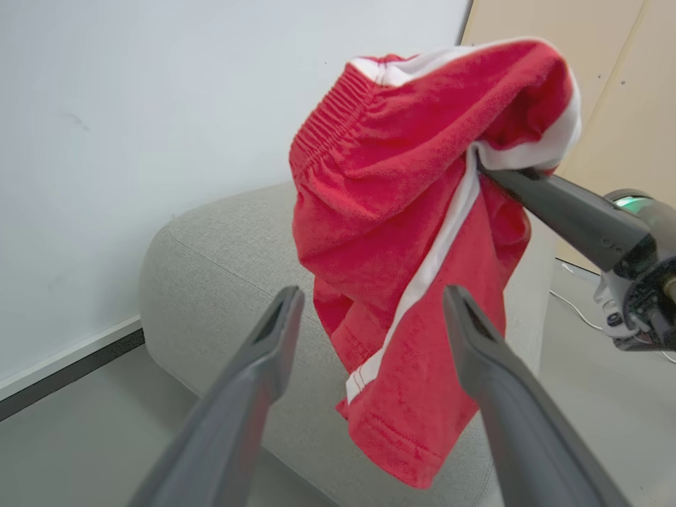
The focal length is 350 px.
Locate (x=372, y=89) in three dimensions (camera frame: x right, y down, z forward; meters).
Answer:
(0.014, -0.067, 0.142)

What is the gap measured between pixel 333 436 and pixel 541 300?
39.4 centimetres

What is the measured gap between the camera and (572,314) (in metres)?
1.143

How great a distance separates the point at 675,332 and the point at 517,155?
0.099 meters

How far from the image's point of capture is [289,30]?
71.8cm

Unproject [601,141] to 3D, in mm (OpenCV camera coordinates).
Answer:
(1005, -429, 1237)

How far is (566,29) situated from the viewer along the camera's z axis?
1185 mm

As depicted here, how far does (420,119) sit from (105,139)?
0.550m

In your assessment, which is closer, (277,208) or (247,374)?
(247,374)

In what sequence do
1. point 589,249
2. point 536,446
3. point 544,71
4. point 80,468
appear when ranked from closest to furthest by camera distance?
point 536,446 → point 544,71 → point 589,249 → point 80,468

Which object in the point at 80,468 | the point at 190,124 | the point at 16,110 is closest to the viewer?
the point at 16,110

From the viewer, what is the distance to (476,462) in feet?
1.074

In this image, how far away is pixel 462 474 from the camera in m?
0.330

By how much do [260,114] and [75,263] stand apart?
43.8cm

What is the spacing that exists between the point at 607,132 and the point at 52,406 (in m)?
1.770

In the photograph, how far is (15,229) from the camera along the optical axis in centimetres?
47.4

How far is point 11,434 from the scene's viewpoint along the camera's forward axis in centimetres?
52.8

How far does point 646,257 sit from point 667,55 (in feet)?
4.934

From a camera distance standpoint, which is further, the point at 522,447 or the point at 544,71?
the point at 544,71

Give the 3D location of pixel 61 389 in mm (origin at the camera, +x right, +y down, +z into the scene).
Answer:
(-482, 237, 609)

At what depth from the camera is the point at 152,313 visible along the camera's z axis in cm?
51.3

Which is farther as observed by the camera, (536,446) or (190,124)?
(190,124)

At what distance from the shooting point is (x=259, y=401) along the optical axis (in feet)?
0.248
